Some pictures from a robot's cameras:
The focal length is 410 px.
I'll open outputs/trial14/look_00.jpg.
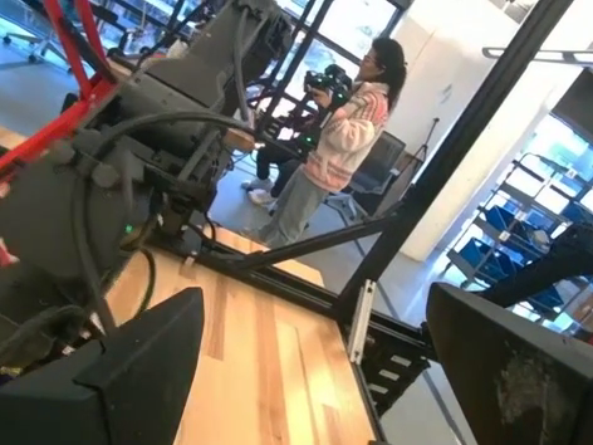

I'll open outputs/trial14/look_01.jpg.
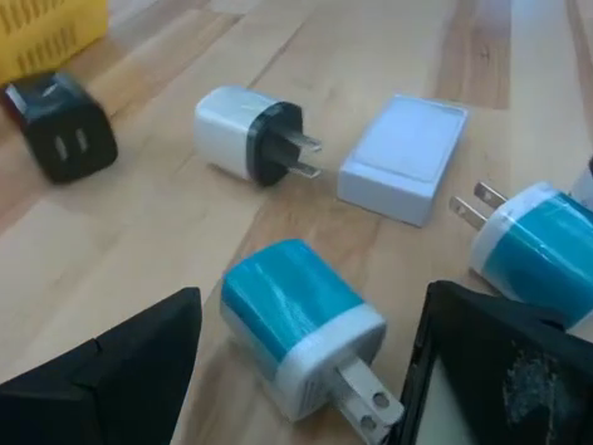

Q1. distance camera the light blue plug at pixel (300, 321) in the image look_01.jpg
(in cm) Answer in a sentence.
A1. It's 10.0 cm away.

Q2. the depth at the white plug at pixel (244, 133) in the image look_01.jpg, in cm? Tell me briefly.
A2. Around 15.6 cm.

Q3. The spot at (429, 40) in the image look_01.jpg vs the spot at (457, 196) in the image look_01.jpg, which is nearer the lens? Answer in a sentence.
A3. The spot at (457, 196) in the image look_01.jpg is closer.

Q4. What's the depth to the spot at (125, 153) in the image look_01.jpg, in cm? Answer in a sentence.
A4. It's roughly 19.1 cm from the lens.

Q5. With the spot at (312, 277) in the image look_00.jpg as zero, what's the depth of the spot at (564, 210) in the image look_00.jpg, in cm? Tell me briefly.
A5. by 383.3 cm

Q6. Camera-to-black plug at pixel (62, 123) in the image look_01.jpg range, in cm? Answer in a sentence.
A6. The camera is 15.9 cm from the black plug at pixel (62, 123) in the image look_01.jpg.

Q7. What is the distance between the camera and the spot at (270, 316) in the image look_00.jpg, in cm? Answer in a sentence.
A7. I'd estimate 70.7 cm.

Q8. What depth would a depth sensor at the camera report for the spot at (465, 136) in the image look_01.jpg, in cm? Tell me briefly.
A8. Estimated at 20.4 cm.

